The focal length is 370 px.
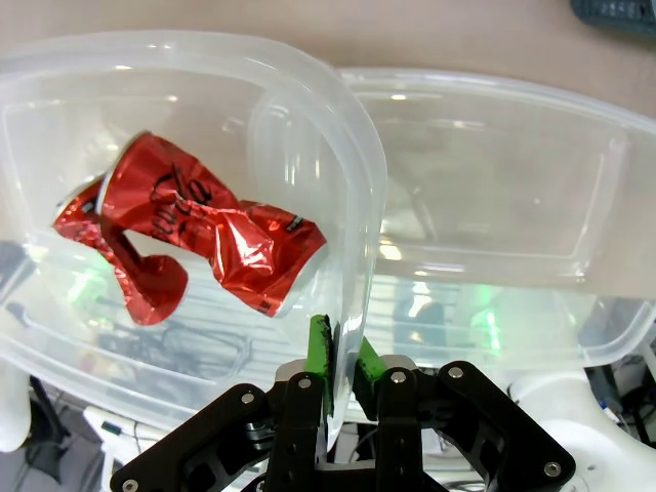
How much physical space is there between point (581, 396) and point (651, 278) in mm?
161

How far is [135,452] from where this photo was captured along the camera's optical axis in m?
0.76

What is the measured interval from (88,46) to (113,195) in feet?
0.73

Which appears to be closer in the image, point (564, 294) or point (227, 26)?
point (227, 26)

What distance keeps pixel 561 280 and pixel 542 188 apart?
111 millimetres

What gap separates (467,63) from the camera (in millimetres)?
243

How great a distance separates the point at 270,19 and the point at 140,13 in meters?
0.12

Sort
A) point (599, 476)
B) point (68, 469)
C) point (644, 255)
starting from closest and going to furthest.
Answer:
point (599, 476) → point (644, 255) → point (68, 469)

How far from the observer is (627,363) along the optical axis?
4.523 ft

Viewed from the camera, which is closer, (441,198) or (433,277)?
(441,198)

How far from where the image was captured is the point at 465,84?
0.830 ft

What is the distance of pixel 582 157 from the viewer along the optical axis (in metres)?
0.27

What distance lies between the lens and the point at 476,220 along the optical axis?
313mm

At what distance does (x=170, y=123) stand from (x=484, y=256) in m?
0.31

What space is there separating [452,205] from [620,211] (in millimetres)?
179

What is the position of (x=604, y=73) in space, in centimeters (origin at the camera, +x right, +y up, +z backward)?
(22.8, 15.0, -22.1)

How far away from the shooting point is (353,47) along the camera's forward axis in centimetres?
25.0

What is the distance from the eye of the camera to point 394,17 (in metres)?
0.23

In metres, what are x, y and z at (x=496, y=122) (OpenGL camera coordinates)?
(0.134, 0.105, -0.264)

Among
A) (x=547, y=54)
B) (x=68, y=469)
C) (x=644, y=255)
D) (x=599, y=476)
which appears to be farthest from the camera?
(x=68, y=469)

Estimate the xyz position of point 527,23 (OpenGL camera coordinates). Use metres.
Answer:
(0.151, 0.176, -0.216)

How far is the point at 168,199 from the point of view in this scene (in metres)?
0.17
